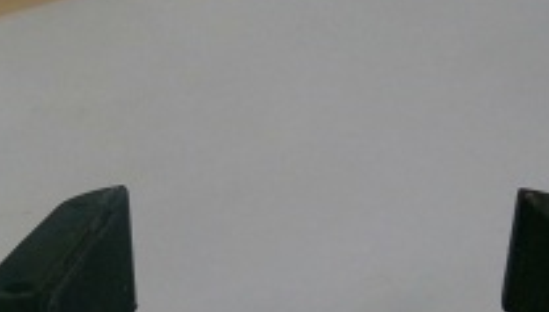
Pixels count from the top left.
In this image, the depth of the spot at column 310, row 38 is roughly 35.9 centimetres.
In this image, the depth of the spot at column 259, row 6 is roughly 38.7 centimetres.
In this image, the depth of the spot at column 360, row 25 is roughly 37.1 centimetres.
